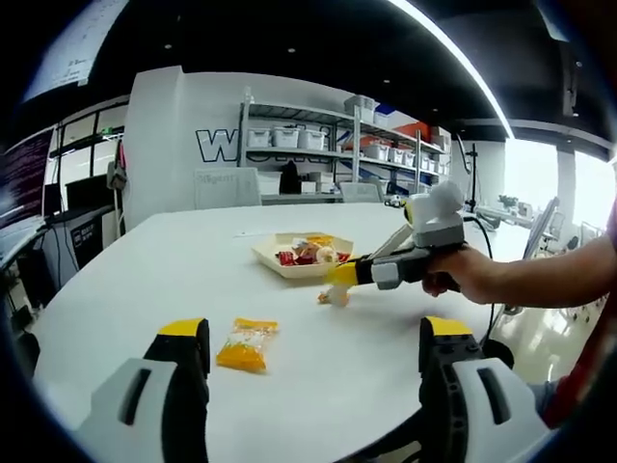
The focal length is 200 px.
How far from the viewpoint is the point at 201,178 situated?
3.824 ft

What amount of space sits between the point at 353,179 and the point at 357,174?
98mm

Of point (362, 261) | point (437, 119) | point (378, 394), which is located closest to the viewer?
point (378, 394)

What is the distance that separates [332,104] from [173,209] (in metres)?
2.99

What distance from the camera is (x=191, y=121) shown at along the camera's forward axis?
2.08 metres

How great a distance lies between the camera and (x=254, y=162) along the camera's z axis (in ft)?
8.73

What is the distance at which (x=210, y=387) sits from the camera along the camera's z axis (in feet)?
0.42

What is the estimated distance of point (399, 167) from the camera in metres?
3.32

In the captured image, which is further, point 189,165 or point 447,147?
point 447,147

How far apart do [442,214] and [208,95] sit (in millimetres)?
3103

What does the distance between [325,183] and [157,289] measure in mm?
2728

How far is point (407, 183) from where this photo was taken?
383.9 cm

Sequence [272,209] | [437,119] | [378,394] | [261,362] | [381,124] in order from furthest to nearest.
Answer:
[437,119], [381,124], [272,209], [261,362], [378,394]

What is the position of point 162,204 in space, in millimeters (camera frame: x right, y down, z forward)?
(-1931, -353, 2086)

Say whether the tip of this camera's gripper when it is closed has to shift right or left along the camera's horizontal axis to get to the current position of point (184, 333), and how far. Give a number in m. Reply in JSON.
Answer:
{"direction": "left", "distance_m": 0.061}

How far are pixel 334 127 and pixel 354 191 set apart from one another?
207.3cm

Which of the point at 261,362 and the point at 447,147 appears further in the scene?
the point at 447,147

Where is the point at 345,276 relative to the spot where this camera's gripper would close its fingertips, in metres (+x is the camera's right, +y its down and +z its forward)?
(0.043, 0.004, 0.118)

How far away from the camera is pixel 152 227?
25.84 inches

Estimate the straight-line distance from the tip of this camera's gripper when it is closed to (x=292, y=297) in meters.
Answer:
0.18

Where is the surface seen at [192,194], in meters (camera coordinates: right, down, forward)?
(-1.591, -0.490, 2.332)

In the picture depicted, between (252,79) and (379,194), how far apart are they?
2.51 metres

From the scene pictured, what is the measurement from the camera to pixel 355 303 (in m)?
0.28

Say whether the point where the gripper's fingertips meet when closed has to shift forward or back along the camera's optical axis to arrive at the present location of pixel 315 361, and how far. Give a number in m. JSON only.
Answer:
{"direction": "forward", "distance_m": 0.054}

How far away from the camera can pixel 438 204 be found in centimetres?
19.8

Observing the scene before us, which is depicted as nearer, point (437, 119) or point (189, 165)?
point (189, 165)

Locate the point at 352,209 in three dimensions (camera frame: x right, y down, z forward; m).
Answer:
(0.235, -0.127, 1.181)
